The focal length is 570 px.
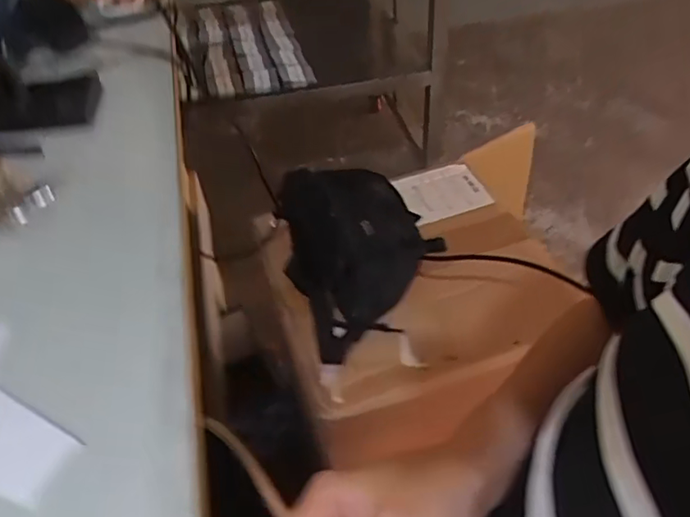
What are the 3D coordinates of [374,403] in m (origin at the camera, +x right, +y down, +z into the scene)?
(0.031, 0.152, 0.600)

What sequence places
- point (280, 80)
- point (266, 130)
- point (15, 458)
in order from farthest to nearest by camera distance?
point (266, 130), point (280, 80), point (15, 458)

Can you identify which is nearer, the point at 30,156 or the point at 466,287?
the point at 30,156

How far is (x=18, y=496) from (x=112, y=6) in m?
0.627

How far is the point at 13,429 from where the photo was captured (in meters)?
0.326

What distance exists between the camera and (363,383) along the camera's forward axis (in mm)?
620

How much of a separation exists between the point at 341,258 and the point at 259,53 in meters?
1.045

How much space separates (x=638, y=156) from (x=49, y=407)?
172.3cm

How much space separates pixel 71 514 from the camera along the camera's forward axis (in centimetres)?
29.4

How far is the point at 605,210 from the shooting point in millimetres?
1658

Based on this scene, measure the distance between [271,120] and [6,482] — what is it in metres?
1.222

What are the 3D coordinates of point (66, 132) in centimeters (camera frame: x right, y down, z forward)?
(-25.8, -11.7, 54.3)

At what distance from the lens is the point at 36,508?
0.975 ft

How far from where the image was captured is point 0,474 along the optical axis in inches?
12.21

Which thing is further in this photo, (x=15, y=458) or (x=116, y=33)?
(x=116, y=33)

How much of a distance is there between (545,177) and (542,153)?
7.1 cm

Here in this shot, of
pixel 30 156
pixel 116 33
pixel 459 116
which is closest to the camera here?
pixel 30 156

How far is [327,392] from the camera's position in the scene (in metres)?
0.620

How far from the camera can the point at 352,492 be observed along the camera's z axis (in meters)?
0.276

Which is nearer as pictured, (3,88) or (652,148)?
(3,88)

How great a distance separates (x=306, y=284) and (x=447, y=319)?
0.179 m

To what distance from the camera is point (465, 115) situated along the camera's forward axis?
1.877 meters

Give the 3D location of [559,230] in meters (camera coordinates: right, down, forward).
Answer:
(0.579, -0.076, 1.518)
